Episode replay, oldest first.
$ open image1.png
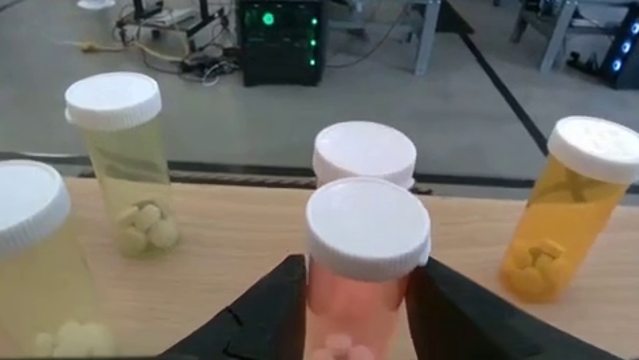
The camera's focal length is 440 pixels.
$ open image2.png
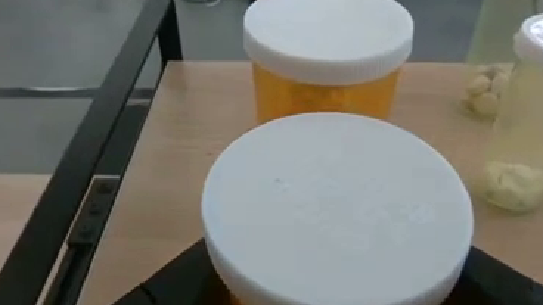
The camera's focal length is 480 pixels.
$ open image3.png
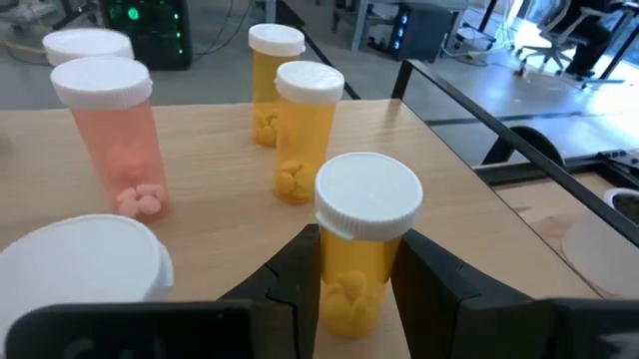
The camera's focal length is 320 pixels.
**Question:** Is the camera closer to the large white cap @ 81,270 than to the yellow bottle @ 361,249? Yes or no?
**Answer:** yes

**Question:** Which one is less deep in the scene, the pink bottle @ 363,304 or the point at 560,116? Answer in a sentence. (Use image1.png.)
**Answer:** Measured from the camera, the closer of the pink bottle @ 363,304 and the point at 560,116 is the pink bottle @ 363,304.

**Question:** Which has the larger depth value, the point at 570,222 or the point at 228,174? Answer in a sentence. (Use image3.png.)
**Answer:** In terms of distance to the camera, between the point at 570,222 and the point at 228,174 the larger belongs to the point at 570,222.

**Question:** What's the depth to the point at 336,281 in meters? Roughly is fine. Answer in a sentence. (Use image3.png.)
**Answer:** Measured from the camera, the point at 336,281 is 0.1 metres away.

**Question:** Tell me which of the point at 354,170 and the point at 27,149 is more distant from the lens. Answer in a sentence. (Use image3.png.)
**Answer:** Between the point at 354,170 and the point at 27,149, the one lying at greater depth is the point at 27,149.

